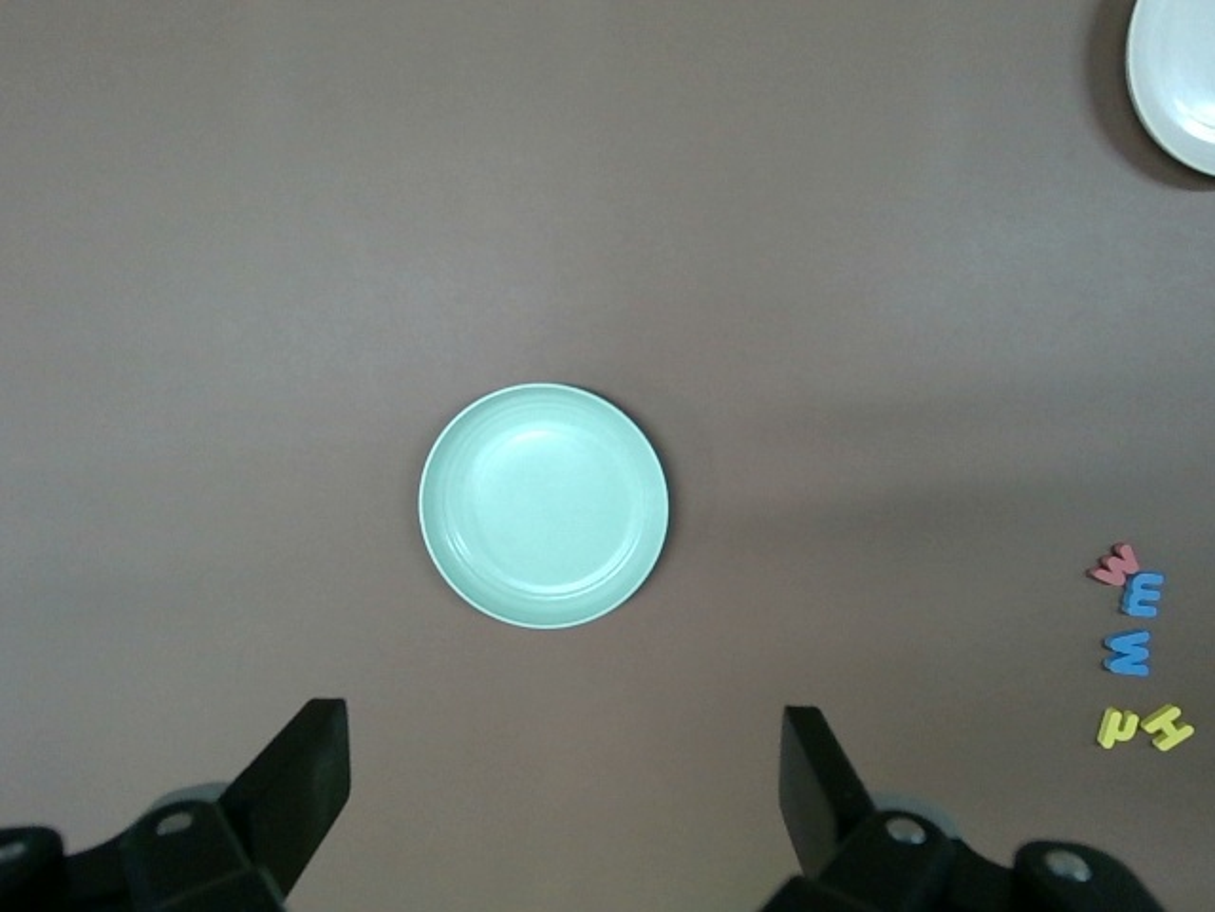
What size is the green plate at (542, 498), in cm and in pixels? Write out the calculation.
Real size ≈ 19.9 cm
Edges: (420, 506), (667, 506)
Size in pixels = 667 − 420 = 247 px
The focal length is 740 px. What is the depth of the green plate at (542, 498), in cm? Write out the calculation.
Depth = focal length × real size / size in pixels = 740 × 19.9 / 247 = 59.6 cm
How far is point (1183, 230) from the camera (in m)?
0.57
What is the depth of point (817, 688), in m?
0.63
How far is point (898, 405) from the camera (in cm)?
59.2
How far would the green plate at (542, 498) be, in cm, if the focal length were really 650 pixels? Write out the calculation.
Depth = focal length × real size / size in pixels = 650 × 19.9 / 247 = 52.4 cm
